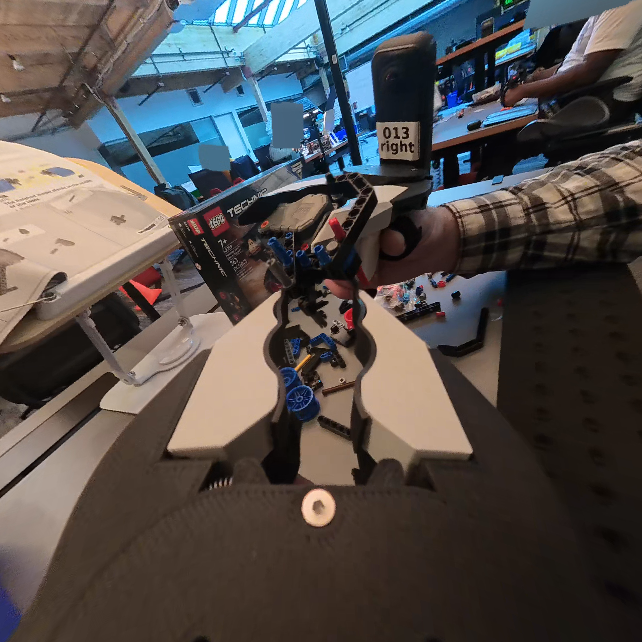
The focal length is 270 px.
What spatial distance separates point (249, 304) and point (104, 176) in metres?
0.331

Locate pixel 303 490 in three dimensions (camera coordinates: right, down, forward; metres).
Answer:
(-0.003, 0.033, 0.052)

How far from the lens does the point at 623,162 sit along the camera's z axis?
0.823 feet

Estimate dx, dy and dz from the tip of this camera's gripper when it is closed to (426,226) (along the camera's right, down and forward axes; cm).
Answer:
(9.4, -6.9, 8.9)

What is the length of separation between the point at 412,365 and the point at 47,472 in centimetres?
48.4

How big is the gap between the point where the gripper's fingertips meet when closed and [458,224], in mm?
192

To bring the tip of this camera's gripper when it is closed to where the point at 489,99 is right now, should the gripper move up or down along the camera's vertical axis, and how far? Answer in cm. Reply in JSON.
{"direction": "up", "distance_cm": 156.4}

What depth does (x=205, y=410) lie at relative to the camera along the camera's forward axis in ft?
0.236

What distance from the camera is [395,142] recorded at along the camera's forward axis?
0.769 ft

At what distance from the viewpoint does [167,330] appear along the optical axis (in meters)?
0.559

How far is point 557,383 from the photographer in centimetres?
19.4

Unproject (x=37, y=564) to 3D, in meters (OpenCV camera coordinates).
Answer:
(-0.256, 0.220, 0.243)

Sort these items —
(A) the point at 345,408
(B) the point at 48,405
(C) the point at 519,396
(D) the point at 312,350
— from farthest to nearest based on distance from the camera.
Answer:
(B) the point at 48,405
(D) the point at 312,350
(A) the point at 345,408
(C) the point at 519,396

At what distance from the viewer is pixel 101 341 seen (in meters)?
0.351

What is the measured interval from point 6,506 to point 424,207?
549 millimetres

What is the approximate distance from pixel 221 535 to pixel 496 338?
0.961 feet

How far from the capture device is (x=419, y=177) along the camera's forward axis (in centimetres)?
21.3

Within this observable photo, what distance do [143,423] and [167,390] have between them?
0.036ft

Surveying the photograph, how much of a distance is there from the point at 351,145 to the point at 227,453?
1761 mm

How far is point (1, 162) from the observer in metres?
0.383

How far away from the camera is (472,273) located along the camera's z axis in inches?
11.68

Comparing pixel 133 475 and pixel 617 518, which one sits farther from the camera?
pixel 617 518

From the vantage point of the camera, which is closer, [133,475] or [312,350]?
[133,475]

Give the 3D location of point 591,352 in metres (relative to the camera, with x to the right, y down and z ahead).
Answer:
(0.204, 0.024, 0.203)

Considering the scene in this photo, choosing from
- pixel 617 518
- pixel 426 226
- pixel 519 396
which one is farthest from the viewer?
pixel 426 226

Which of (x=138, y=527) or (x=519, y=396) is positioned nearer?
(x=138, y=527)

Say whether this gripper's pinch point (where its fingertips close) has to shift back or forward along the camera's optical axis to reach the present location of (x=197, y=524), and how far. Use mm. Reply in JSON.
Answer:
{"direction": "back", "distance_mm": 105}
